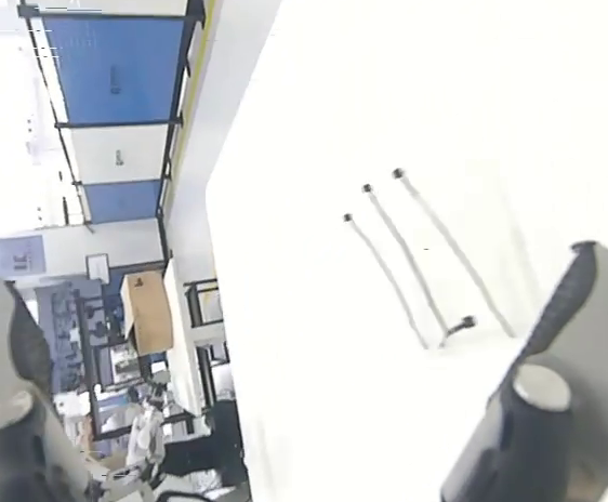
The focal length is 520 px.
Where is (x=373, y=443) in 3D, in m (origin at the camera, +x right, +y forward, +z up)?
(0.059, 0.399, -0.157)

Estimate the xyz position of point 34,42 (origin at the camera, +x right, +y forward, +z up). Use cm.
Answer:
(-169.7, 299.2, 132.5)

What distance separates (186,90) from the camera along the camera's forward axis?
3.87m

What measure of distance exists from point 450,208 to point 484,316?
0.06m

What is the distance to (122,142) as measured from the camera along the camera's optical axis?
4.34 meters

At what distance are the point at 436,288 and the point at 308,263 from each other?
198 mm

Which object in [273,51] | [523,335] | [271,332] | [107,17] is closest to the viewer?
[523,335]

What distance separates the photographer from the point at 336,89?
0.38 m

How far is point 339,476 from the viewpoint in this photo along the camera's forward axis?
475 mm

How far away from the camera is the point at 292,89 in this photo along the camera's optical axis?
458 mm

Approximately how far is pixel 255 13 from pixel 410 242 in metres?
2.31

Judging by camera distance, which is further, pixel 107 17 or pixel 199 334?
pixel 107 17

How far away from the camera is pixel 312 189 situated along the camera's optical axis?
44.8 centimetres

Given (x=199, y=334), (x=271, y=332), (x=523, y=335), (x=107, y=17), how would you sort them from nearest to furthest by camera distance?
(x=523, y=335)
(x=271, y=332)
(x=199, y=334)
(x=107, y=17)

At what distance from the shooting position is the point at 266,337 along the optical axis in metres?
0.65

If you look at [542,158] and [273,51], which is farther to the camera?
[273,51]

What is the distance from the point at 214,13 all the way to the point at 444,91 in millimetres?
2994

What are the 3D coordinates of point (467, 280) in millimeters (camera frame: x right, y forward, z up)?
(92, 273, -16)

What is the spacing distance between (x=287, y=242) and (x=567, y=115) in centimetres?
34.9

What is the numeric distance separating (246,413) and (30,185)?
6.14 m

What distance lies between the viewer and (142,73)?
3.52 meters

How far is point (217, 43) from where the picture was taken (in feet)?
9.53

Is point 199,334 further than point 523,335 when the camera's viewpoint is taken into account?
Yes
